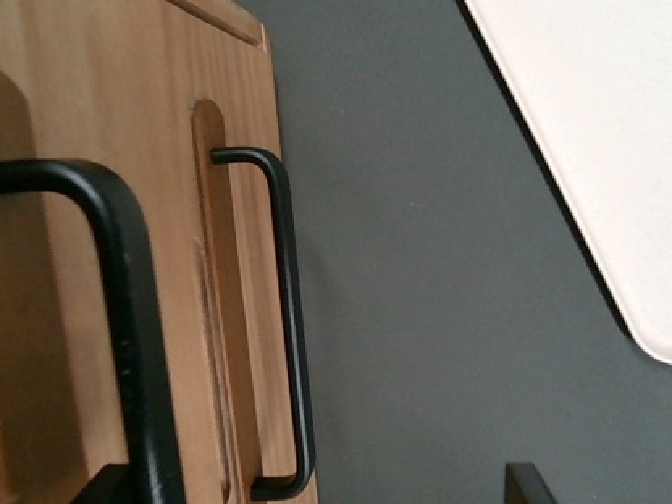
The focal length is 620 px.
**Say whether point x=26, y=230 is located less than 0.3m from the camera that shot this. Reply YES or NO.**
YES.

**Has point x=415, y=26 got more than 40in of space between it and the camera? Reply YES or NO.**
NO.

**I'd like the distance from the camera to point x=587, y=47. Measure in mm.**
364mm.

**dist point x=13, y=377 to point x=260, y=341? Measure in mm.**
196mm.

